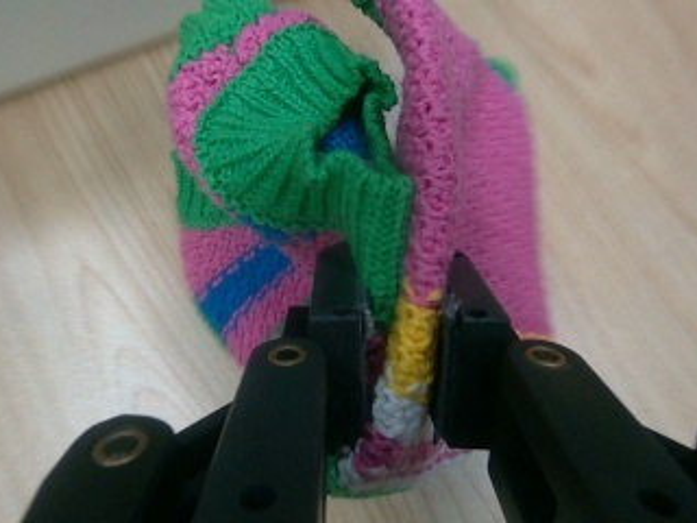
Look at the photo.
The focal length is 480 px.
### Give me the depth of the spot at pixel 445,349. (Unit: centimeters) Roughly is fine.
8cm

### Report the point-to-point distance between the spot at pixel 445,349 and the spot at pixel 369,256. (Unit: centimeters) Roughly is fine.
2cm

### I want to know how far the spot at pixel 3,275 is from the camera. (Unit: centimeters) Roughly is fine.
16cm

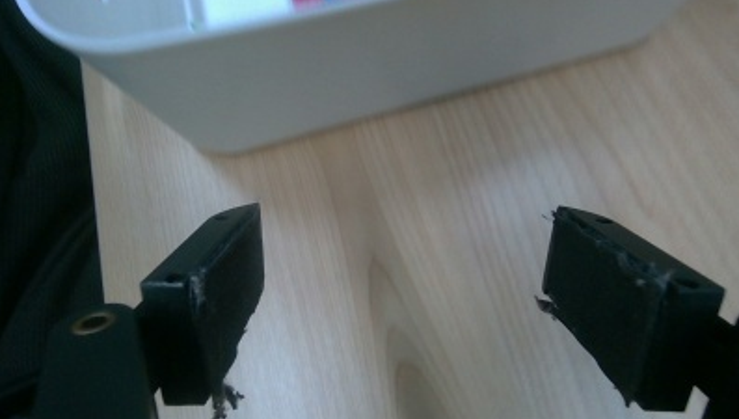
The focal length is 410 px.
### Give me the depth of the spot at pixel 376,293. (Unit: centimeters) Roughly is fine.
18cm

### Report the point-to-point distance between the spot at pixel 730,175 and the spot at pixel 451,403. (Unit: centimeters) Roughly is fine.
17cm

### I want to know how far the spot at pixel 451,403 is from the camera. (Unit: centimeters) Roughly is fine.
17cm

